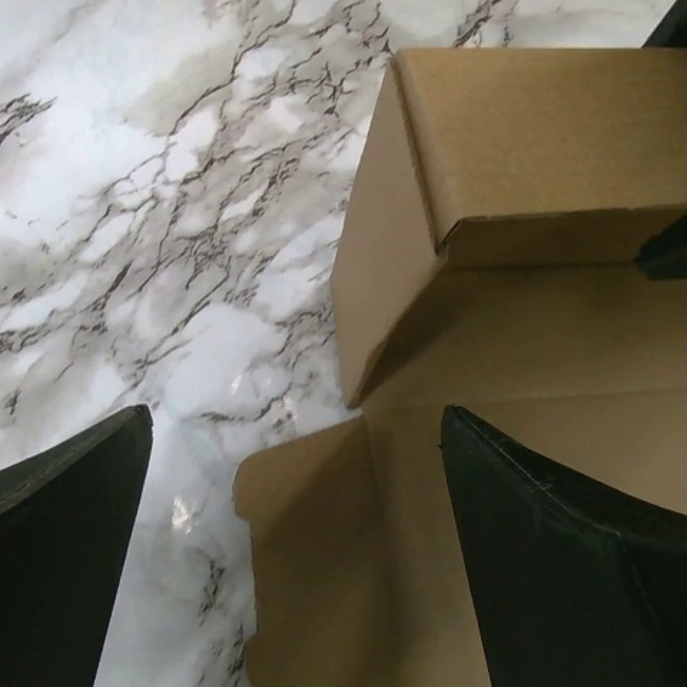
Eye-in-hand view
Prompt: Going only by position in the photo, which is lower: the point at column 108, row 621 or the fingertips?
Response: The point at column 108, row 621.

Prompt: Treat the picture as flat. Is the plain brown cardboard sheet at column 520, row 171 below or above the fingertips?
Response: Above.

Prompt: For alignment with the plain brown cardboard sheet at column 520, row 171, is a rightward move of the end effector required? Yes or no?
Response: Yes.

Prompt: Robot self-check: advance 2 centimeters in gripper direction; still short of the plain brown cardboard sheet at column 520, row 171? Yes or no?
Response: No.

